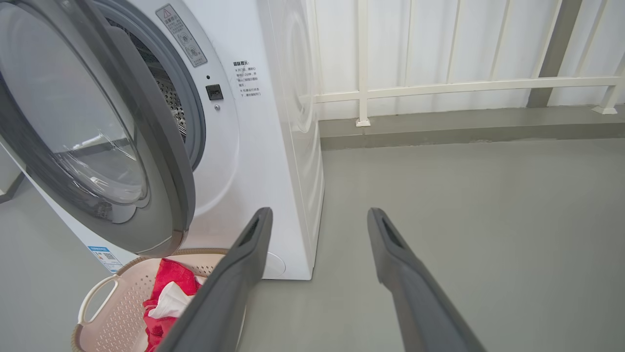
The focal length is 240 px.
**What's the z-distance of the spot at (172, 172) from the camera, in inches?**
10.5 in.

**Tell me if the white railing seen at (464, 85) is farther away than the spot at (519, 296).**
Yes.

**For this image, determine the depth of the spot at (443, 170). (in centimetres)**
93.9 cm.

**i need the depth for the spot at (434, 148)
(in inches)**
43.3 in.

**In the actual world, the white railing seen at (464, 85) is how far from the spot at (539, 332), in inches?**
41.7 in.

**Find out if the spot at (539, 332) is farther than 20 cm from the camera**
Yes.

